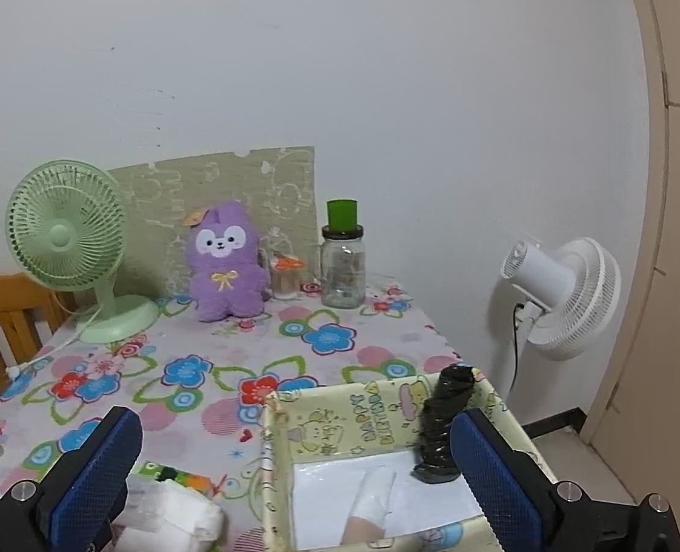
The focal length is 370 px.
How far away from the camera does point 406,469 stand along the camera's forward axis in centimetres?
31.6

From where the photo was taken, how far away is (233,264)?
0.625 meters

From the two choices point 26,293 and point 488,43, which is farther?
point 488,43

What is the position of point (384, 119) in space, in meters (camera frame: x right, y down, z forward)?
(0.096, -0.316, 0.707)

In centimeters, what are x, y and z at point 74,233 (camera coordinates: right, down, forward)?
(-38.3, -7.0, 44.2)

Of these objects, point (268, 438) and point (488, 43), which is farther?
point (488, 43)

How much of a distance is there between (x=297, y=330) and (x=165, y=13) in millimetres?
664

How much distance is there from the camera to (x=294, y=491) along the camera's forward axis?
292 millimetres

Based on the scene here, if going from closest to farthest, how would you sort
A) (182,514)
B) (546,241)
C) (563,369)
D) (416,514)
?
(182,514) < (416,514) < (546,241) < (563,369)

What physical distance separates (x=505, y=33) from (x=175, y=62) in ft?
2.379

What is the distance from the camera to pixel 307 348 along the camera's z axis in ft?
1.788

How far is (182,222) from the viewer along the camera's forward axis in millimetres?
694

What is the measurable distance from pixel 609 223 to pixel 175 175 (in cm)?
116.2

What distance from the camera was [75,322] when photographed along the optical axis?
616 millimetres

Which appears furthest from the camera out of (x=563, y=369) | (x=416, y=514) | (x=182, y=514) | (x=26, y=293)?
(x=563, y=369)

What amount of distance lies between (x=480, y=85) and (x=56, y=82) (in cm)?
90.0

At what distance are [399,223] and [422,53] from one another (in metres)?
0.377

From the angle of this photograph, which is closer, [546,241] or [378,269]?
[378,269]

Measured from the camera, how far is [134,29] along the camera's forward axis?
533 millimetres

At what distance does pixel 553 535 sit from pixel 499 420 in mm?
241

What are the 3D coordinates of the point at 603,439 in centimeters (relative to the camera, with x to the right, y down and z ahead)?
(103.5, 58.4, 106.1)

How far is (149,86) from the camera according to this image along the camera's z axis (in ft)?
1.923

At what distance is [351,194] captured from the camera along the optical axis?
2.455ft
